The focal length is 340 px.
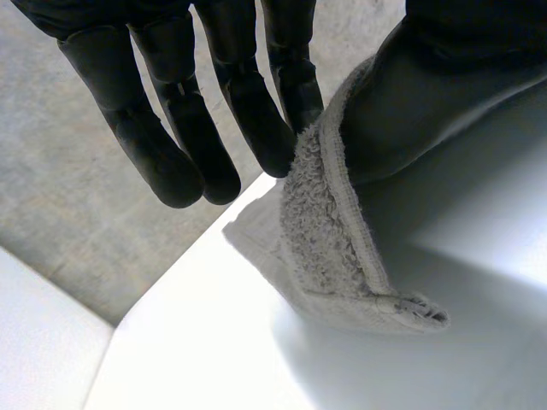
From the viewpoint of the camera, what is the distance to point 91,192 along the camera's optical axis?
558mm

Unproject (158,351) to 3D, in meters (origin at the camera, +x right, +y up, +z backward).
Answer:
(-0.124, -0.154, -0.357)

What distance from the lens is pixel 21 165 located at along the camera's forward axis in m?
0.525

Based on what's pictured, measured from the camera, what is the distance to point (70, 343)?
0.474m

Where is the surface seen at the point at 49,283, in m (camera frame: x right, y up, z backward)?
(-0.372, -0.125, -0.550)

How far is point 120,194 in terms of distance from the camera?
0.571 m

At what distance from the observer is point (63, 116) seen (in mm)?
530

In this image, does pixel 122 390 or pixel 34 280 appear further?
pixel 34 280

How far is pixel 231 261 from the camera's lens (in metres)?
0.394

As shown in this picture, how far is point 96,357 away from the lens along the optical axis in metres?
0.488

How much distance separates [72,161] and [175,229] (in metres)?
0.199

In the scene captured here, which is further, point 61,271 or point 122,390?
point 61,271

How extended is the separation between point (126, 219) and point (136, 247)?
5.1cm

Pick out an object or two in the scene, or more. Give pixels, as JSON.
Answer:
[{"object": "towel", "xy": [328, 222]}]

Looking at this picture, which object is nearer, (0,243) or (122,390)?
(122,390)

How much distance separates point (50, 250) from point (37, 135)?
18.9 cm

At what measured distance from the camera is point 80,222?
0.561 meters

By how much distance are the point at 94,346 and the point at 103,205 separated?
0.736ft
